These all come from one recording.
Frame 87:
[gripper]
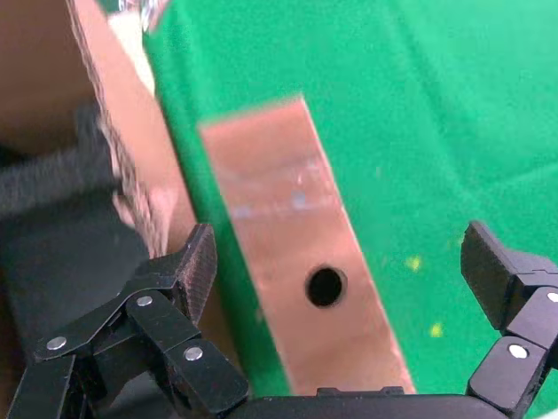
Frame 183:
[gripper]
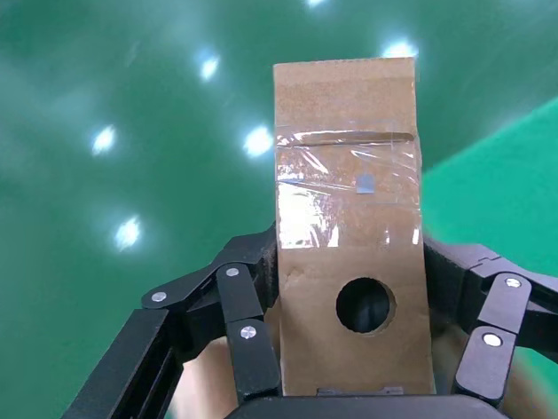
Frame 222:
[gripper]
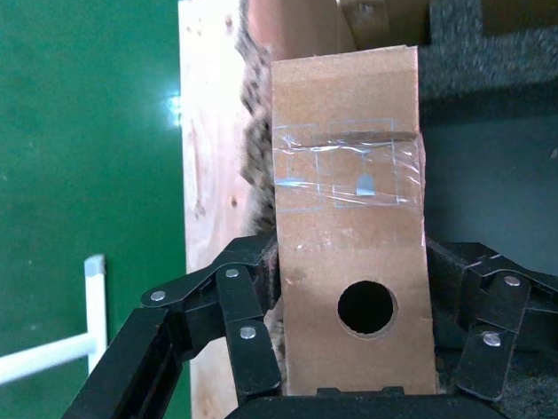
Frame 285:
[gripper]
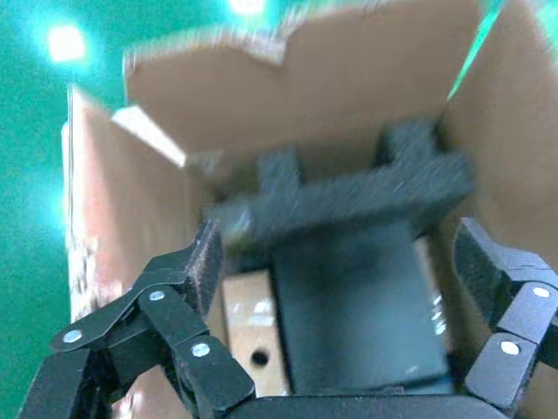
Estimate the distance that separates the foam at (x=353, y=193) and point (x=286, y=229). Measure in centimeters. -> about 7.3 cm
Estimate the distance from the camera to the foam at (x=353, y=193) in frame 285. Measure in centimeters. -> about 36.4 cm
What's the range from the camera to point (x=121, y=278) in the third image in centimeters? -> about 47.5 cm
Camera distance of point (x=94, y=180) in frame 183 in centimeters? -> about 73.2 cm
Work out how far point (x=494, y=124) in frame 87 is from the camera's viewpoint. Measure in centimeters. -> about 43.9 cm
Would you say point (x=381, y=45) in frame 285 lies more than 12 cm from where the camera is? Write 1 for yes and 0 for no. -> 1
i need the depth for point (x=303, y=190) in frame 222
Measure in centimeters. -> about 14.2 cm
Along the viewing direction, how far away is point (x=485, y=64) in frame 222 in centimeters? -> about 28.0 cm
